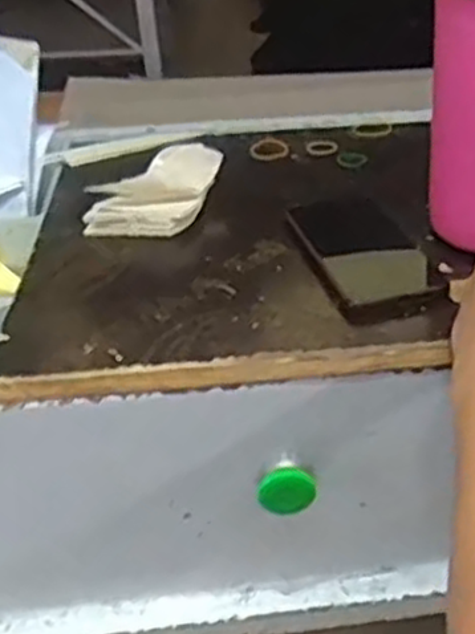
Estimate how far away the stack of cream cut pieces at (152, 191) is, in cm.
73.2
